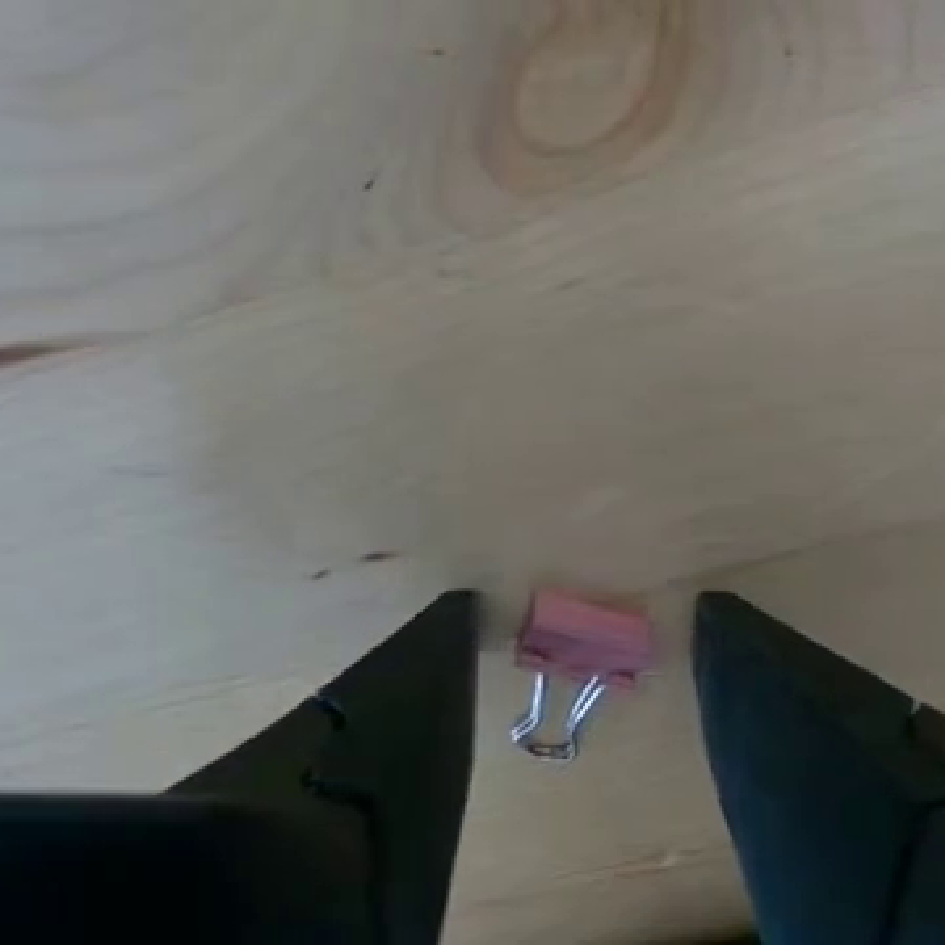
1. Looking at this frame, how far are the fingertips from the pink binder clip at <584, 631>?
0.7cm.
